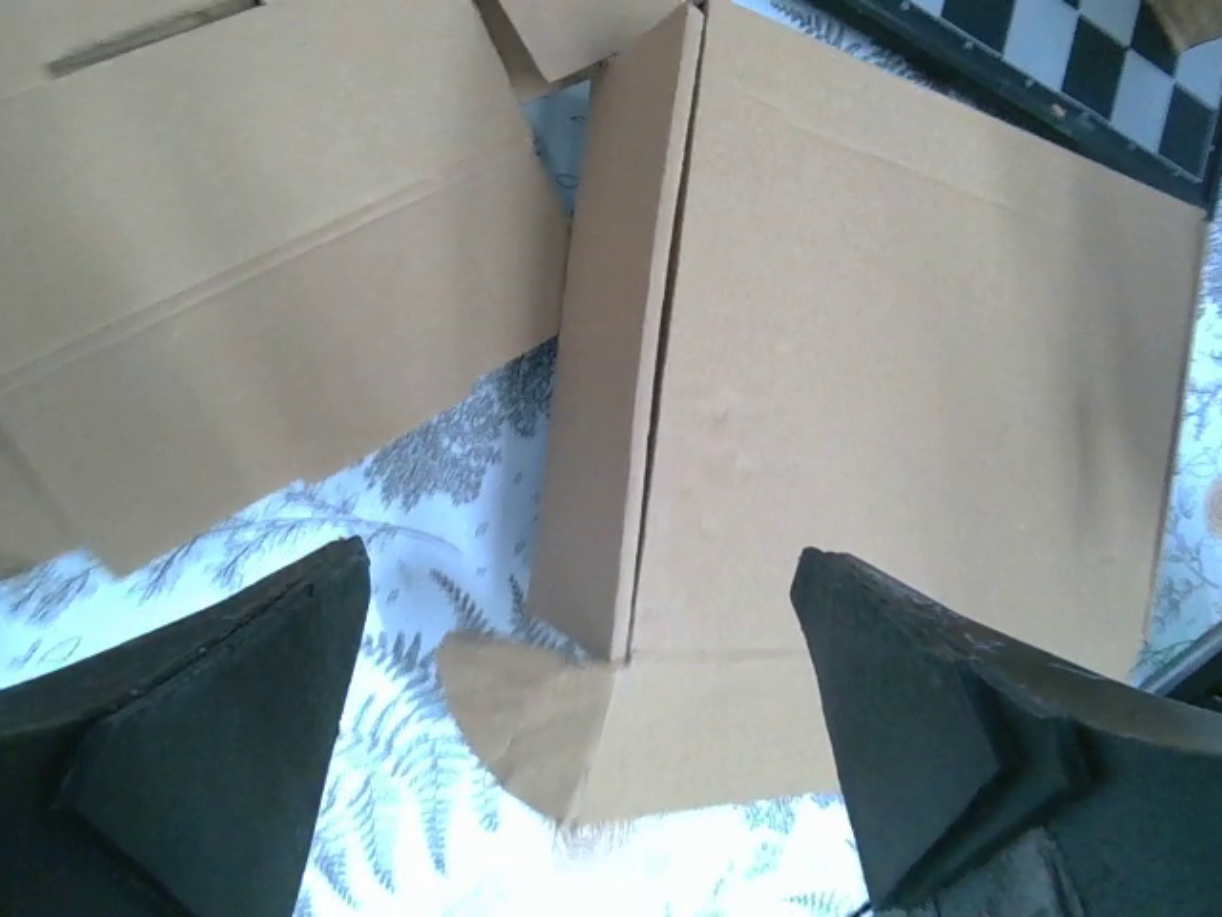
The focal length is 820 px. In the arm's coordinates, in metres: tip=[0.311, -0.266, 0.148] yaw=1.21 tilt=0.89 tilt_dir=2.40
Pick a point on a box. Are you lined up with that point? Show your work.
Box: pixel (877, 323)
Going straight down, the gripper lands at: (418, 499)
Error right in the image ≈ 0.128 m
Error up in the image ≈ 0.058 m
Image right, in the arm's axes = (cos(yaw), sin(yaw)) = (cos(1.21), sin(1.21)) = (0.353, 0.936)
Image up, in the arm's axes = (-sin(yaw), cos(yaw)) = (-0.936, 0.353)
Move = error right × image right + error up × image up = 0.128 × (0.353, 0.936) + 0.058 × (-0.936, 0.353) = (-0.009, 0.140) m
Goal = tip + move = (0.311, -0.266) + (-0.009, 0.140) = (0.302, -0.126) m
Length of the move = √((-0.009)² + 0.140²) = 0.140 m
Lined up (within 0.02 m)? 0.140 ≥ 0.02, so no
